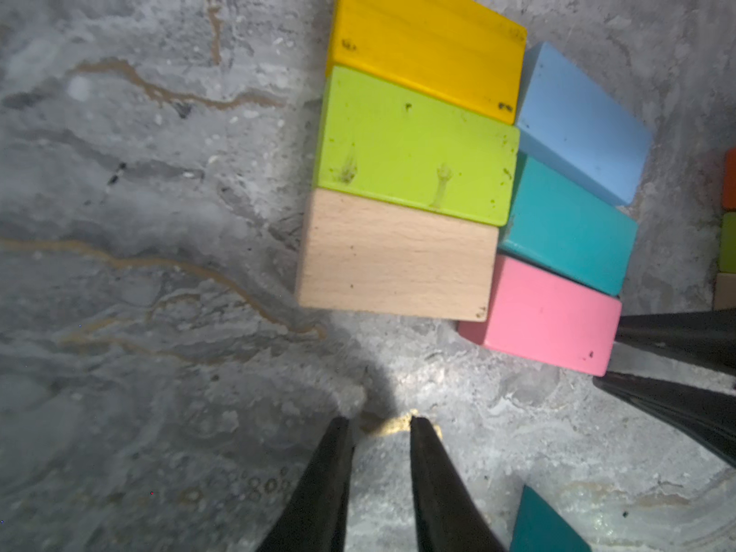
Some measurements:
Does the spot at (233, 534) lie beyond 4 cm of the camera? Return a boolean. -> True
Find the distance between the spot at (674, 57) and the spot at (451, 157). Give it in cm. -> 13.8 cm.
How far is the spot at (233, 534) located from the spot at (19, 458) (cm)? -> 5.6 cm.
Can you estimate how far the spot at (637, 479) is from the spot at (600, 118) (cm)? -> 16.3 cm.
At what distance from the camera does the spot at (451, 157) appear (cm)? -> 8.9 cm.
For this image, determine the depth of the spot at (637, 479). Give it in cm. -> 15.1 cm.
